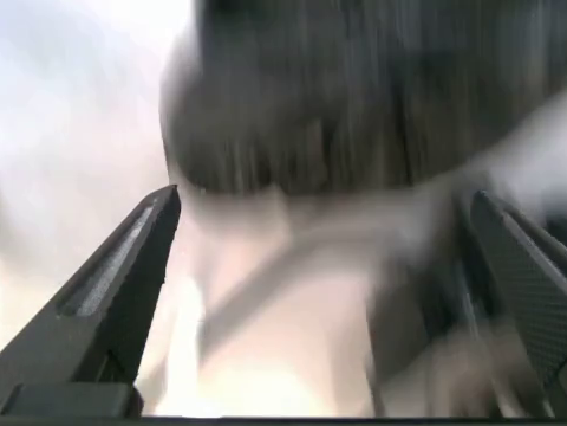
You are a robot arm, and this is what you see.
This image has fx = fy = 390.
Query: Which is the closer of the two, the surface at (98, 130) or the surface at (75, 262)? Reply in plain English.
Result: The surface at (98, 130), I think.
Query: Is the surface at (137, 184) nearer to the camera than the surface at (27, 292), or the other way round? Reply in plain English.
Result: The surface at (137, 184) is in front.
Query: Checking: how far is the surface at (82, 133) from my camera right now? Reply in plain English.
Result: Roughly 50.1 cm from the viewpoint.
